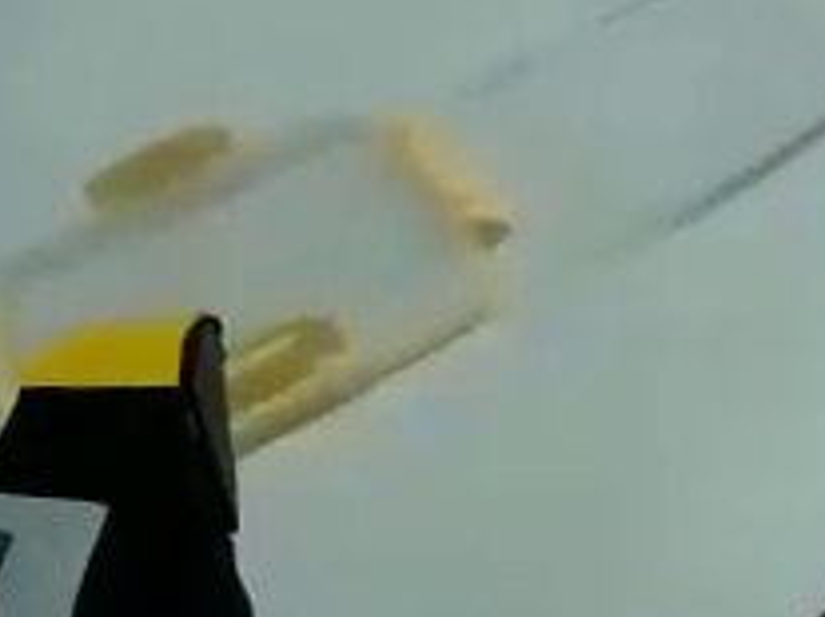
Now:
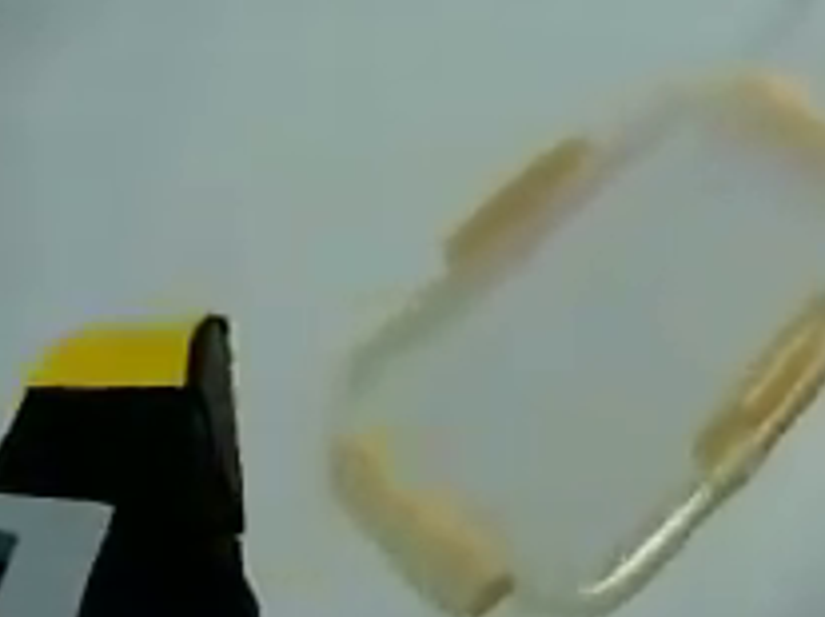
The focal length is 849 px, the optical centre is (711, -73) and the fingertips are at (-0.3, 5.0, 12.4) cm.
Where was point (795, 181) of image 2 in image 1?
[409, 225]
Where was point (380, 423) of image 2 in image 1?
[5, 328]
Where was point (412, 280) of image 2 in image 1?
[60, 219]
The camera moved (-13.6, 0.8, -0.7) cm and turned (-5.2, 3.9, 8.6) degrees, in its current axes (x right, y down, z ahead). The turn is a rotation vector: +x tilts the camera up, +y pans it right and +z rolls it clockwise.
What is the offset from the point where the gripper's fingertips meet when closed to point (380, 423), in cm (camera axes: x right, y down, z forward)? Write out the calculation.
In image 1: (5, 328)
Lens distortion: too large to triangulate
Depth ~ 20.3 cm
Right of the camera ~ -9.7 cm
Down from the camera ~ 14.5 cm
Offset = (right, down, depth) - fingertips = (-9.7, 14.5, 20.3) - (-0.3, 5.0, 12.4) = (-9.4, 9.5, 7.9) cm
Would the fingertips close on that exact spot? no
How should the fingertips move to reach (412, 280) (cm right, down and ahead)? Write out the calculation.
In image 1: (60, 219)
Lens distortion: too large to triangulate
Depth ~ 24.5 cm
Right of the camera ~ -9.6 cm
Down from the camera ~ 11.4 cm
Offset = (right, down, depth) - fingertips = (-9.6, 11.4, 24.5) - (-0.3, 5.0, 12.4) = (-9.3, 6.4, 12.1) cm
Would the fingertips close on that exact spot? no
